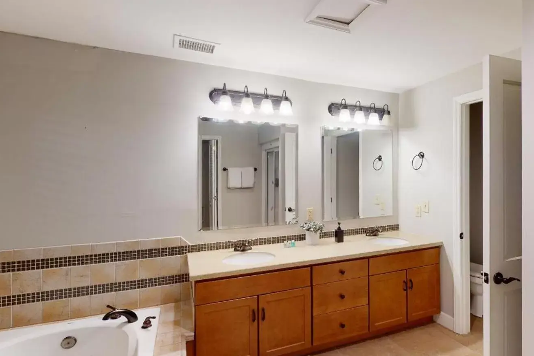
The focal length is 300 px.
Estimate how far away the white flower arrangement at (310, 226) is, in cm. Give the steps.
Opposite edges: (299, 224), (323, 228)
True size ≈ 22.0 cm
Size in pixels = √((323 - 299)² + (228 - 224)²) = 24 px
Depth = focal length · true size / size in pixels = 300 · 22.0 / 24 = 275.0 cm
